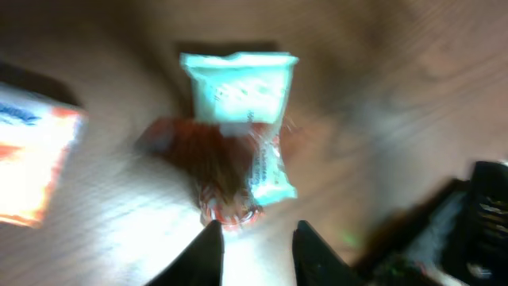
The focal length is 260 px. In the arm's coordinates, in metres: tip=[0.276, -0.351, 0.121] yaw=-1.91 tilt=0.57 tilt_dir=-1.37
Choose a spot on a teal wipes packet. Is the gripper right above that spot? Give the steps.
Teal wipes packet: pixel (240, 80)
Where the gripper would land: (177, 160)
Gap right in the picture ≈ 0.042 m
Gap up in the picture ≈ 0.062 m
Picture right, in the arm's axes = (cos(yaw), sin(yaw)) = (cos(-1.91), sin(-1.91)) = (-0.333, -0.943)
Picture up, in the arm's axes = (-sin(yaw), cos(yaw)) = (0.943, -0.333)
Move = gap right × picture right + gap up × picture up = 0.042 × (-0.333, -0.943) + 0.062 × (0.943, -0.333) = (0.044, -0.060) m
Goal = tip + move = (0.276, -0.351) + (0.044, -0.060) = (0.320, -0.411) m
Length of the move = √(0.044² + (-0.060)²) = 0.074 m
Lined up (within 0.02 m)? 0.074 ≥ 0.02, so no
